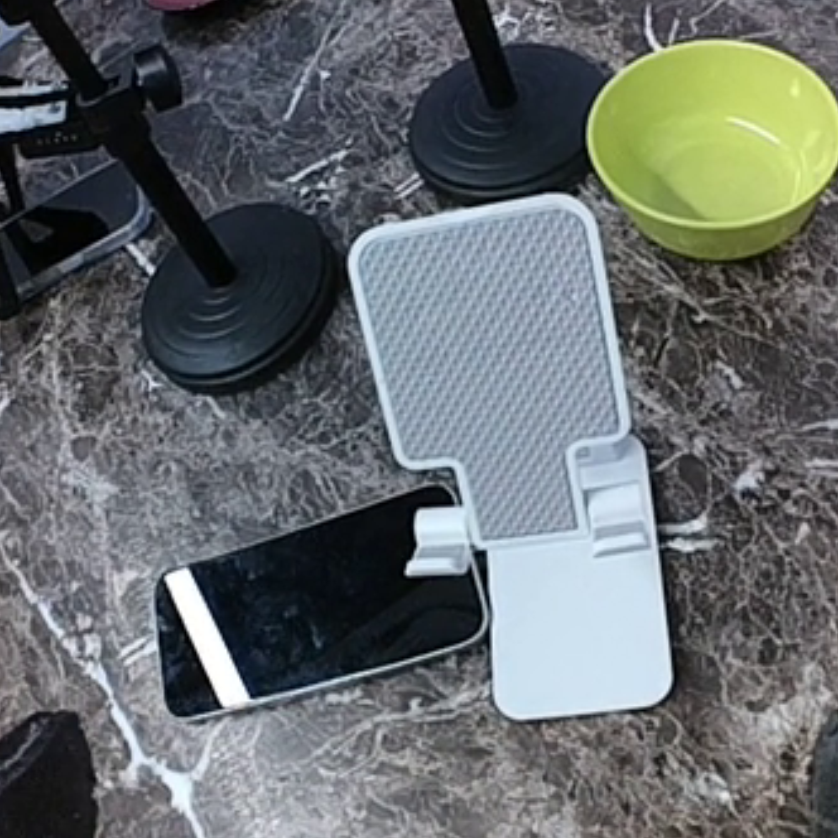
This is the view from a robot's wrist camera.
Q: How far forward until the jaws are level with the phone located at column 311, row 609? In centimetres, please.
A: 19.5 cm
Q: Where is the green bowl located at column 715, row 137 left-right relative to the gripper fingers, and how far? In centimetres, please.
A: Right by 12.7 cm
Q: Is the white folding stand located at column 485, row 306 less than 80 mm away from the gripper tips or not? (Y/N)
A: N
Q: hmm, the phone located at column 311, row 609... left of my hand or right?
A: Left
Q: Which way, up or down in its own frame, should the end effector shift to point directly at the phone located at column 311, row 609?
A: Down
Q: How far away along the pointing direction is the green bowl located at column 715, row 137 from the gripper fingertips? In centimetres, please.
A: 33.8 cm
